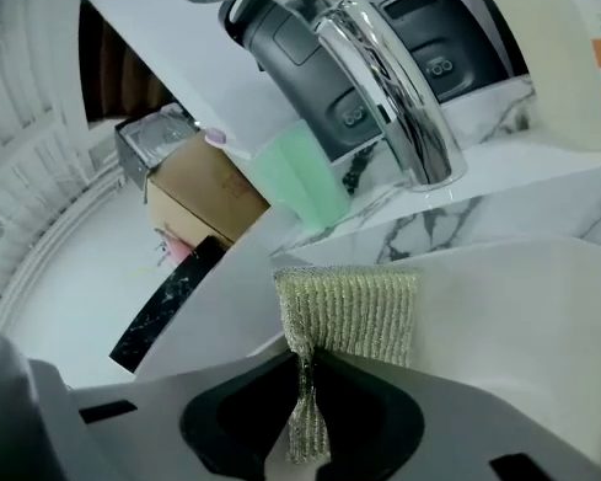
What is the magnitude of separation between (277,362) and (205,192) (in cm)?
63.4

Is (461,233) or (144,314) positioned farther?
(144,314)

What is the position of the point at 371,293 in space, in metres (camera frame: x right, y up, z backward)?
(0.045, -0.033, -0.109)

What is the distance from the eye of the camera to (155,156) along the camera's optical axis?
112.6 centimetres

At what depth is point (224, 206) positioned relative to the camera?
0.625m

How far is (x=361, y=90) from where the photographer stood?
10.4cm

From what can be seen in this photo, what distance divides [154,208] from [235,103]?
501 millimetres

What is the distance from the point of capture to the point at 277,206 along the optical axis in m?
0.273

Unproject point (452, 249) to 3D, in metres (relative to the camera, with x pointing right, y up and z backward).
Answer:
(0.098, -0.004, -0.098)

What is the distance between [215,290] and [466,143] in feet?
0.917

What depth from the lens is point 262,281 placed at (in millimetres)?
229

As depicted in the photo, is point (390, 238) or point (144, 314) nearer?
point (390, 238)

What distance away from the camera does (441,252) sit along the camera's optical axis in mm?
102

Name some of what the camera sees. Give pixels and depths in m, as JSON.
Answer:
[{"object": "scrubber", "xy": [345, 313], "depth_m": 0.108}]

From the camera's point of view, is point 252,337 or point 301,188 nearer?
point 301,188

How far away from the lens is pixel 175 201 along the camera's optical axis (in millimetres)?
537

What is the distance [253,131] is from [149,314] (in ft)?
2.213

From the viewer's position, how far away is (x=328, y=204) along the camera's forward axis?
0.566 feet
